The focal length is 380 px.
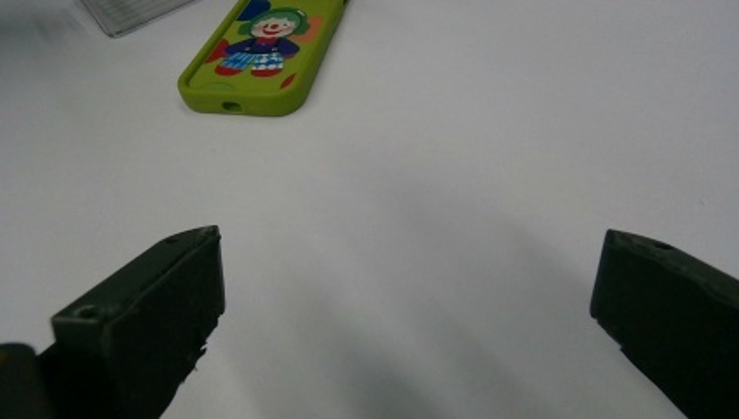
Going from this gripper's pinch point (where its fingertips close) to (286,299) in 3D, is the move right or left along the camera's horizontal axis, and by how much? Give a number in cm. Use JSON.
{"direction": "left", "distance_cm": 4.1}

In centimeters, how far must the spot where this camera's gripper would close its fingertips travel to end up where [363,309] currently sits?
4.5

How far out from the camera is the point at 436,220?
162mm

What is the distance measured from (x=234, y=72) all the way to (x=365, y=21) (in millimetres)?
99

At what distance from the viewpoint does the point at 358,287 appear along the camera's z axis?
148 millimetres

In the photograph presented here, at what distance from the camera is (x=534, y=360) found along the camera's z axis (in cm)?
12.6

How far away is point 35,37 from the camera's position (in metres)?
0.30

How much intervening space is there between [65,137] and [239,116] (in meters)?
0.11

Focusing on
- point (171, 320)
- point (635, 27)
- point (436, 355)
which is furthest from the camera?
point (635, 27)

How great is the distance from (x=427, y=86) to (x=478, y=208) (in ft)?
0.28

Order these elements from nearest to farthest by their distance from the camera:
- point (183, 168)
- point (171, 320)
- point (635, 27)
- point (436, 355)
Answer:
1. point (171, 320)
2. point (436, 355)
3. point (183, 168)
4. point (635, 27)

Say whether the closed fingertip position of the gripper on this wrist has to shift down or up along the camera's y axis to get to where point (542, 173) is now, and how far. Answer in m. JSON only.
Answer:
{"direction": "up", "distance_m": 0.023}

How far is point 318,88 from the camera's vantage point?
22.2 cm

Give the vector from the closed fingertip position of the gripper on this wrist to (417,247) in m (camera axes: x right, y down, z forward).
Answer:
(0.011, 0.009, 0.043)

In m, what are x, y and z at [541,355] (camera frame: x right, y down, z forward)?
(0.058, 0.049, 0.127)

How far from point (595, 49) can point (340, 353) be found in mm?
219

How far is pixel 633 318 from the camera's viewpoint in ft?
0.24

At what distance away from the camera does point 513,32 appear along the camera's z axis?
0.24 metres

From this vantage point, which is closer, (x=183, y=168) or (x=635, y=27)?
(x=183, y=168)

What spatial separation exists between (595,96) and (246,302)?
0.20 metres

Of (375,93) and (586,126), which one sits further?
(375,93)

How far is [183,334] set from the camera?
0.07 meters

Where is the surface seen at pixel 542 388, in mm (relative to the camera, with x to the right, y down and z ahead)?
(56, 58, 121)

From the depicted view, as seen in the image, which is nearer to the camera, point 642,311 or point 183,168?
point 642,311

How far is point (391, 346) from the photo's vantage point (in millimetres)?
134

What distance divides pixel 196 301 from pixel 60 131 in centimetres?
21.9

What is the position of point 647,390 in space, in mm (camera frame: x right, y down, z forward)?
(87, 57, 118)
